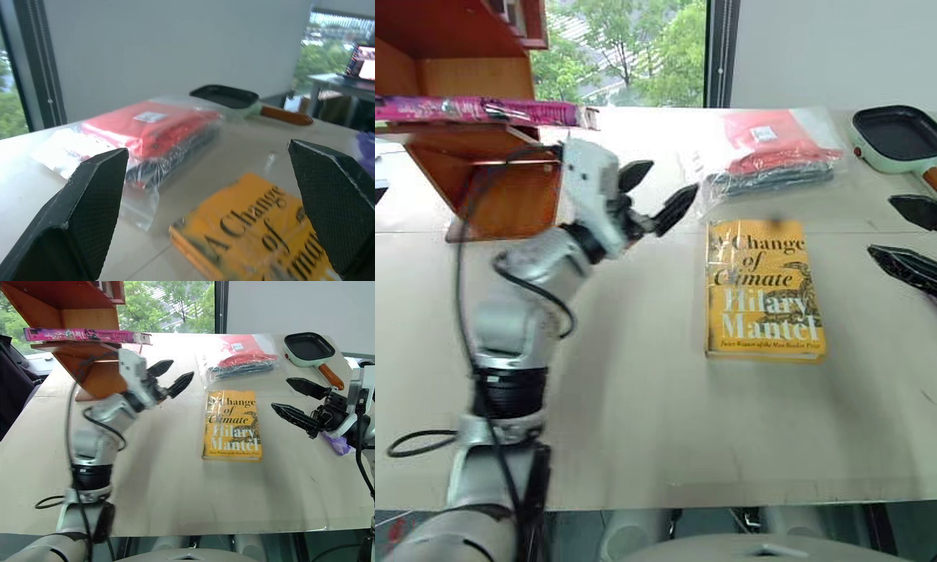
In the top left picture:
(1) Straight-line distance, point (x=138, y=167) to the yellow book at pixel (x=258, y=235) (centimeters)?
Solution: 16
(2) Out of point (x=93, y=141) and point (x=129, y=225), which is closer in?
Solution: point (x=129, y=225)
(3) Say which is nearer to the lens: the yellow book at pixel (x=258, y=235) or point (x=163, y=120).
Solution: yellow book at pixel (x=258, y=235)
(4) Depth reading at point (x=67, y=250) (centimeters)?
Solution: 6
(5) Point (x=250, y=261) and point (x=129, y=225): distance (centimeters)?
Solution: 13
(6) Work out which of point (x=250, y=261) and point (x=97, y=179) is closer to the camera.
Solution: point (x=97, y=179)
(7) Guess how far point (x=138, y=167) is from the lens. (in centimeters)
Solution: 30
